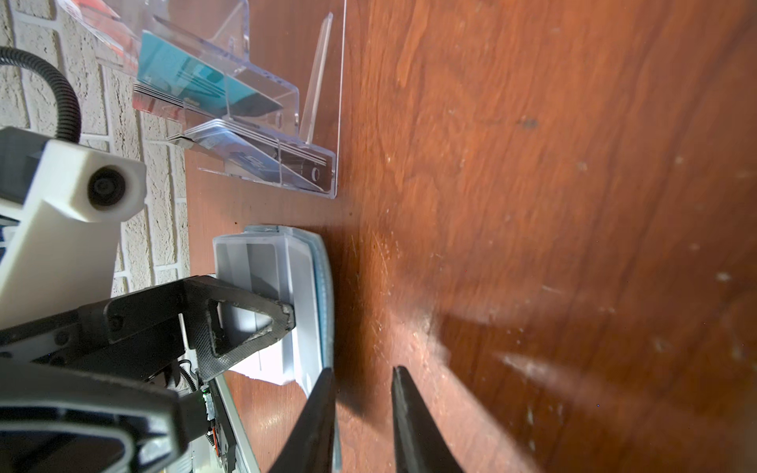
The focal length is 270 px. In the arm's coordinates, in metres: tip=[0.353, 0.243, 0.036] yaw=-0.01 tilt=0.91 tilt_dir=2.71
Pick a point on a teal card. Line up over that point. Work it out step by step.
Teal card: at (180, 70)
Spot straight below the gripper: (410, 351)
Offset right in the picture: about -0.085 m
Offset up in the picture: about 0.114 m
Picture right, in the arm's axes = (cos(yaw), sin(yaw)) = (cos(-0.01), sin(-0.01)) = (1.000, -0.010)
Picture up, in the arm's axes = (-sin(yaw), cos(yaw)) = (0.010, 1.000)
Move = offset right * picture right + offset up * picture up = -0.085 * (1.000, -0.010) + 0.114 * (0.010, 1.000) = (-0.084, 0.115) m
New position = tip + move = (0.353, 0.243) + (-0.084, 0.115) = (0.269, 0.358) m
Length of the move = sqrt((-0.084)^2 + 0.115^2) = 0.142 m
Lined up before the move (within 0.02 m)? 0.142 >= 0.02, so no
